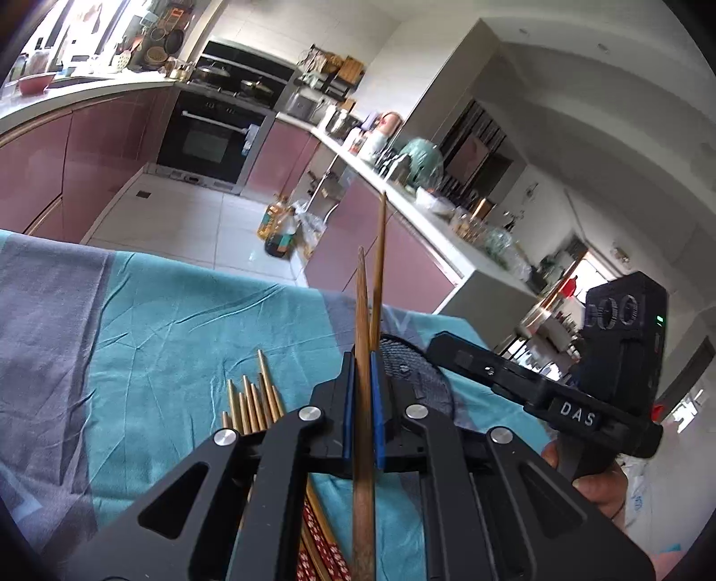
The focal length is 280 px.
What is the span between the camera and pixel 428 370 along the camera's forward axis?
35.6 cm

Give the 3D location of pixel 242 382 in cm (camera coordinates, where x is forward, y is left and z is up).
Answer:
(20.9, 10.0, -7.8)

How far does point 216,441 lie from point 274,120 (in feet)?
7.404

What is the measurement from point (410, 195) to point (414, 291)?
1.559 ft

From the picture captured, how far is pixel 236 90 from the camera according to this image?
5.264ft

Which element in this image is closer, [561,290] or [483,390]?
[483,390]

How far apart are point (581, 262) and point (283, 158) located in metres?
5.810

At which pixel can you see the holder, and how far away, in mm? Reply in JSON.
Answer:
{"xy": [403, 362], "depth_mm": 339}

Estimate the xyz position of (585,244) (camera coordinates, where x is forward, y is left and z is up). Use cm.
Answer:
(432.2, -474.4, 95.6)

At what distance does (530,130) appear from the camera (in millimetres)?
2544

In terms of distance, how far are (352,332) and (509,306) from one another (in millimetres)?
816

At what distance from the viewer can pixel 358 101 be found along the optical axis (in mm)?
2091

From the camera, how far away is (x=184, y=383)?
0.175 meters

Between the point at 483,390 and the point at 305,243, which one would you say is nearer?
the point at 483,390

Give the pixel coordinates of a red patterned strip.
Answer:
[316, 536]

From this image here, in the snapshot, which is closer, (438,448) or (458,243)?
(438,448)

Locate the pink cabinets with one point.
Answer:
(54, 152)

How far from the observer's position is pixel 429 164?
151.1 cm

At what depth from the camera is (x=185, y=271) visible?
0.242 m

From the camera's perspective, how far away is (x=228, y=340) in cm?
23.2
